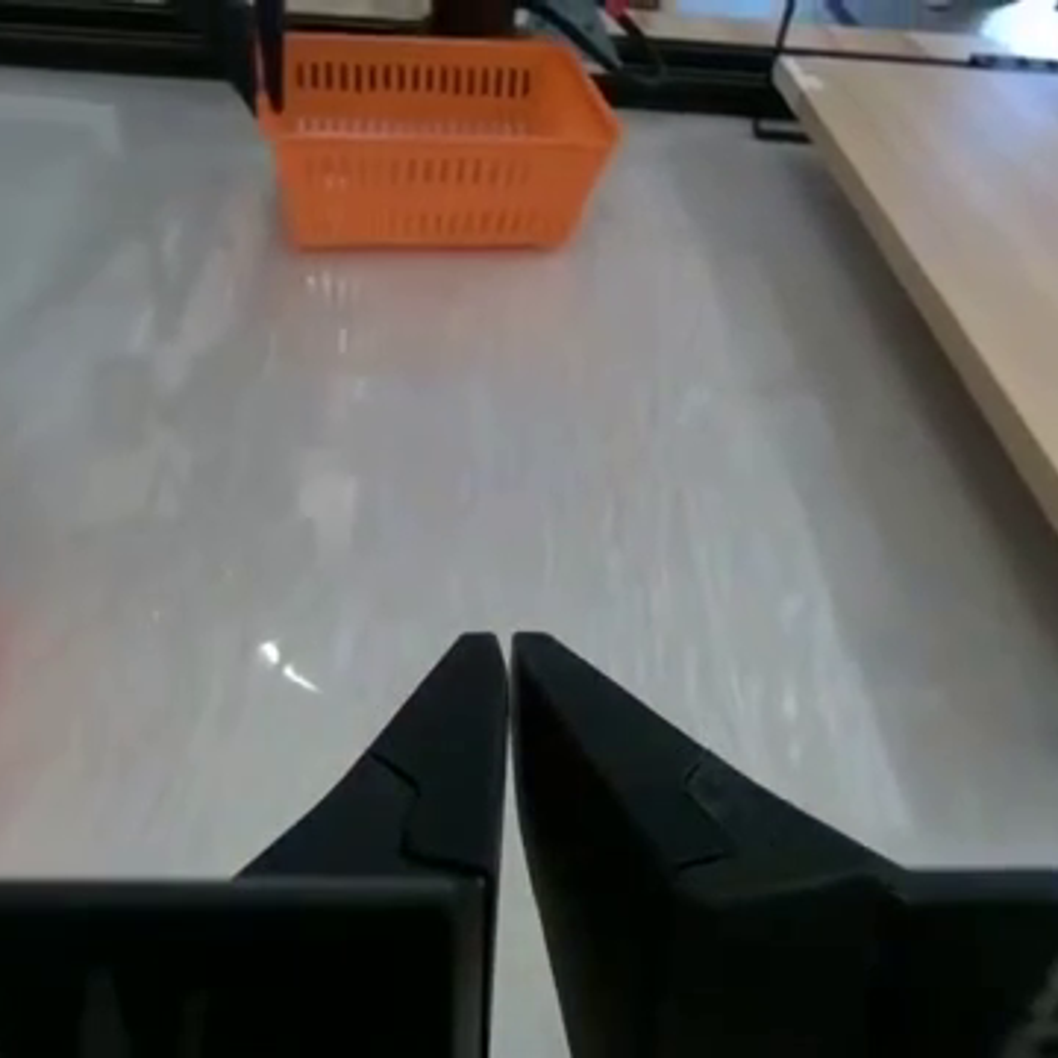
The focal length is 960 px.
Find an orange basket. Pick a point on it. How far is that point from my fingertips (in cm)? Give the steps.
Where the fingertips would meet: pixel (525, 696), depth ~ 10.9 cm
Orange basket: pixel (424, 145), depth ~ 39.5 cm
Ahead = object depth - fingertip depth = 39.5 - 10.9 = 28.6 cm
Right of the fingertips ~ -1.4 cm
Down from the fingertips ~ -17.9 cm
Total distance = sqrt(ahead**2 + right**2 + down**2) = sqrt(28.6**2 + (-1.4)**2 + (-17.9)**2) = 33.8 cm
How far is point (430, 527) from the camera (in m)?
0.310
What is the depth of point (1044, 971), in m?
0.036
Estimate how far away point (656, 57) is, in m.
0.556
